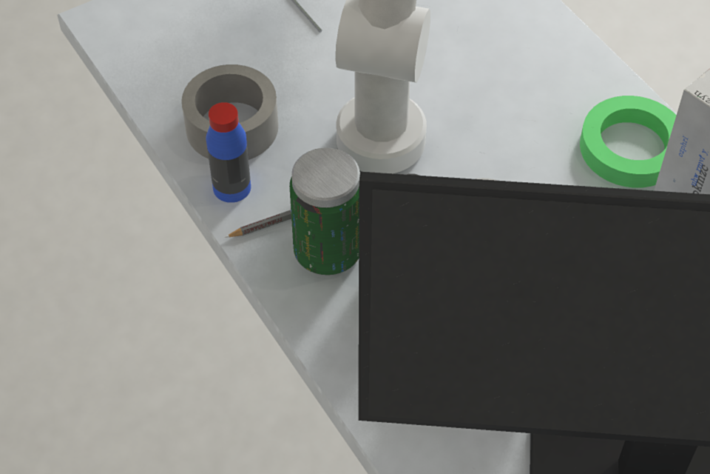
How far from the camera would you say the jar at x=325, y=210 is?
Answer:
I'd estimate 1.29 meters.
Tell me the distance between the camera and the bottle at x=228, y=154.
Answer:
I'd estimate 1.37 meters.
Between the spot at pixel x=91, y=186 and the spot at pixel x=230, y=112, which is nearer the lens?
Answer:
It's the spot at pixel x=230, y=112.
i need the depth for the spot at pixel x=620, y=196
Answer:
0.87 meters from the camera.
depth of the spot at pixel x=199, y=129 relative to the spot at pixel x=674, y=278, how much more
Answer:
It's 0.50 meters farther away.
Guess how far the spot at pixel x=651, y=158 is from the lens.
Answer:
It's about 1.44 meters away.
If I'm looking through this camera, how far away is the spot at pixel x=259, y=135?
Answer:
Depth: 1.45 meters.
Estimate the true distance between the spot at pixel x=230, y=112 and the bottle at x=228, y=154.
Answer:
That's roughly 0.05 meters.
